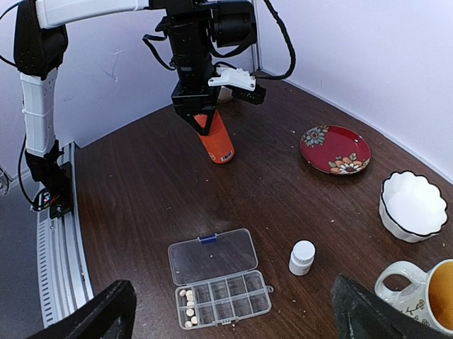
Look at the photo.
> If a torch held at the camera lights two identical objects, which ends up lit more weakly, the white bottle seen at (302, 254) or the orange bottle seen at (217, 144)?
the orange bottle
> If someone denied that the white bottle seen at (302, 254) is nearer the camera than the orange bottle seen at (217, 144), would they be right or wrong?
wrong
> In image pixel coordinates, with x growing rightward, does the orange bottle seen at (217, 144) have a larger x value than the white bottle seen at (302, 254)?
no
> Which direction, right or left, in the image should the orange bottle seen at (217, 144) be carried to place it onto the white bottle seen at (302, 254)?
right
